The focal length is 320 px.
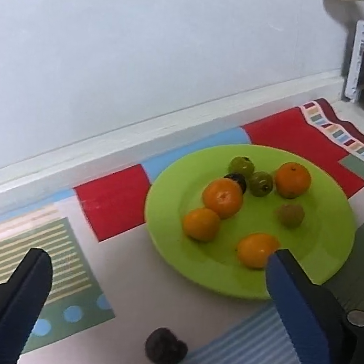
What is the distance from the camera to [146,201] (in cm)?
35.1

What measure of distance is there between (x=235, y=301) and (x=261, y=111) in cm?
29.3

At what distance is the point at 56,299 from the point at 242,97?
351 mm

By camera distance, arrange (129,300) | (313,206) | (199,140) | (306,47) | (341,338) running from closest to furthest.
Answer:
1. (341,338)
2. (129,300)
3. (313,206)
4. (199,140)
5. (306,47)

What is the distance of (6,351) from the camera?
6.7 centimetres

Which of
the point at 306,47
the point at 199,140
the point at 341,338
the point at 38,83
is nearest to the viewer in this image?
the point at 341,338

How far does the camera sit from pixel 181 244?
0.292 m

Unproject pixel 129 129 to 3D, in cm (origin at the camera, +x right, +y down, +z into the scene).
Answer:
(-6.1, -6.1, 37.2)

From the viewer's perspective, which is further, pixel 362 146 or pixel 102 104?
pixel 362 146

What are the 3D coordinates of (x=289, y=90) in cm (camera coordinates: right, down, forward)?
(17.4, -14.5, 48.3)

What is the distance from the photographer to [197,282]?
0.255 meters

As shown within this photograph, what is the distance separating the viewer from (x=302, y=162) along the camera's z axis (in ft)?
1.241

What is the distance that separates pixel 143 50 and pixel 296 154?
24.2 cm

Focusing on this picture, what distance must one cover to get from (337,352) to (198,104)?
37.4 cm

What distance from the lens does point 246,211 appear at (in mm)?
338

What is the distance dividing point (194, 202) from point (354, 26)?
1.576 ft

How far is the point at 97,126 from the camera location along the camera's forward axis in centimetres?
35.0

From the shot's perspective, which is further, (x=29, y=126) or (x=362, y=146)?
(x=362, y=146)

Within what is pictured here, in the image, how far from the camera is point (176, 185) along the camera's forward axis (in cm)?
35.3

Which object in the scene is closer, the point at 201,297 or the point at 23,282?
the point at 23,282

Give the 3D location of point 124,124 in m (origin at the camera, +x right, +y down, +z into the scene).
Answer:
(-0.066, -0.068, 0.368)

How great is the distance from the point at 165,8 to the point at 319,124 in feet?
1.005

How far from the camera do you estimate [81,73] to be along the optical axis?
30.3cm
